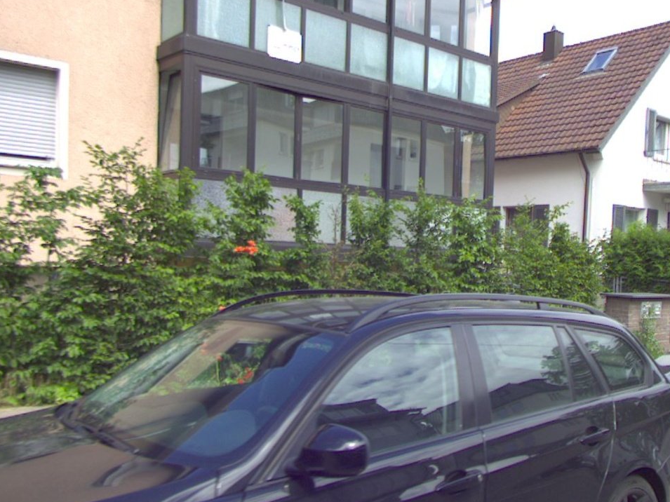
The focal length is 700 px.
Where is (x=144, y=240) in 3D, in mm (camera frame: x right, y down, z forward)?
(-1658, -81, 6223)

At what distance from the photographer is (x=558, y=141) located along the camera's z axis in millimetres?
19489

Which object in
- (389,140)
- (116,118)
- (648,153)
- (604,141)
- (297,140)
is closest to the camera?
(116,118)

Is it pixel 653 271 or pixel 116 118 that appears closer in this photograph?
pixel 116 118

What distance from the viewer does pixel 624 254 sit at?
51.6ft

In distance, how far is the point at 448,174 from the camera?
14835 millimetres

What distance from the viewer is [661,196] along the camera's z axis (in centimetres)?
2037

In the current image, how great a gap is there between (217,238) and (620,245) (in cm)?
1173

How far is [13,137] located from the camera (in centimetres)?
953

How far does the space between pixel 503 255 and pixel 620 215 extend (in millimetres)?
11284

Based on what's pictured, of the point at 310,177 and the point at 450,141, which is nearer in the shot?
the point at 310,177

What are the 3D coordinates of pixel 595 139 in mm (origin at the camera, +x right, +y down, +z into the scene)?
(6961, -2857, 18400)

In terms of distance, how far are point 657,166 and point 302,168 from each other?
12.2m

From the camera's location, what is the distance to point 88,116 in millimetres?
9977

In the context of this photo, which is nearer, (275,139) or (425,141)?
(275,139)

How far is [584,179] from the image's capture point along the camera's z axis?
1902 centimetres

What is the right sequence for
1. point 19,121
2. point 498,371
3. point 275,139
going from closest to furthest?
point 498,371 → point 19,121 → point 275,139

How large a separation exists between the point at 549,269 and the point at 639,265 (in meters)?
6.80

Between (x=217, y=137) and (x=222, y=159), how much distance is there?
376mm

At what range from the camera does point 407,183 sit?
49.4ft

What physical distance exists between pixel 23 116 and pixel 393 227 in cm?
535

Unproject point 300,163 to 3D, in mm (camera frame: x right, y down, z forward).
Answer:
(-522, -1319, 11123)

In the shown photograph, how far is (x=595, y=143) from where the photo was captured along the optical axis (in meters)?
18.2
